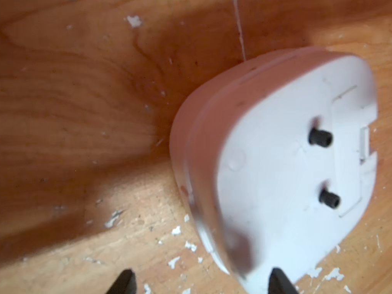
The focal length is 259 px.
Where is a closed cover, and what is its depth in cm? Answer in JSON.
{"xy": [347, 157], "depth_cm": 11.4}
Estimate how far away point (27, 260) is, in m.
0.096
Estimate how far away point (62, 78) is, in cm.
8.7
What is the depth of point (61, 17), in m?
0.083
